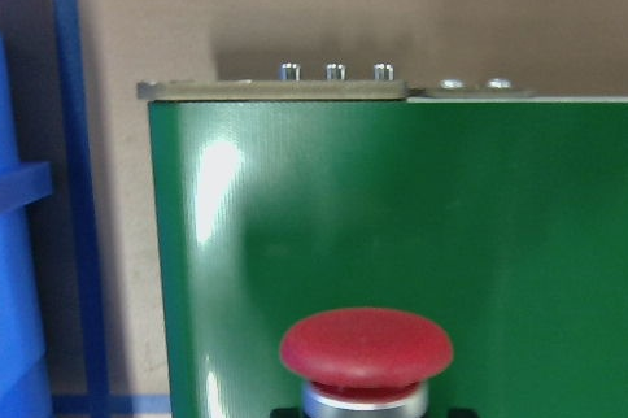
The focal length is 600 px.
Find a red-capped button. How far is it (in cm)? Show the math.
Pixel: (365, 347)
Edge pixels: (280, 348), (452, 348)
Size in the image = 452 - 280 = 172 px
True size: about 4.2 cm
Distance = focal length * true size / size in the image = 600 * 4.2 / 172 = 14.7 cm
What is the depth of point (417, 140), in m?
0.18
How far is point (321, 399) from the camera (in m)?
0.14
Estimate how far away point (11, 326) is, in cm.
23.9
